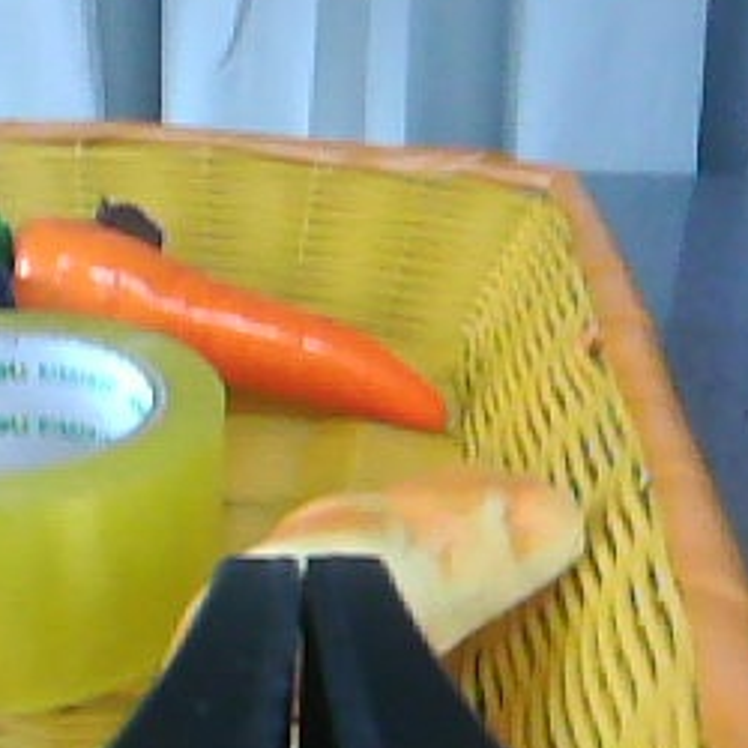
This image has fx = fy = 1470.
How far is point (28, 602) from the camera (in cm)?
30.2
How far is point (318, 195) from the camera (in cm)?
52.6
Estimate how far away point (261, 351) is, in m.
0.44
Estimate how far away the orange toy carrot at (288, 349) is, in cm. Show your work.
Actual span ≈ 13.7 cm
Endpoints: (17, 249), (443, 407)
Span in pixels = √((443 - 17)² + (407 - 249)²) = 454 px
Distance from the camera = focal length · actual span / span in pixels = 1470 · 13.7 / 454 = 44.4 cm
